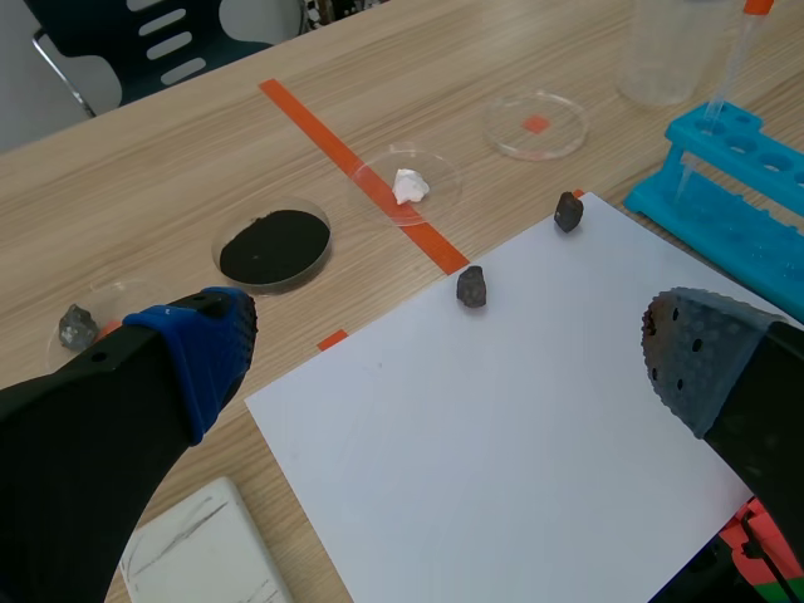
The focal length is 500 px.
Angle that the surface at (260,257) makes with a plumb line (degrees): 87°
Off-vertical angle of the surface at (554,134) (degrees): 90°
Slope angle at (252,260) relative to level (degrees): 2°
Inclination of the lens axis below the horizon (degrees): 53°
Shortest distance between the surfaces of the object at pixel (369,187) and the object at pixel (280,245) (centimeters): 2.5 cm
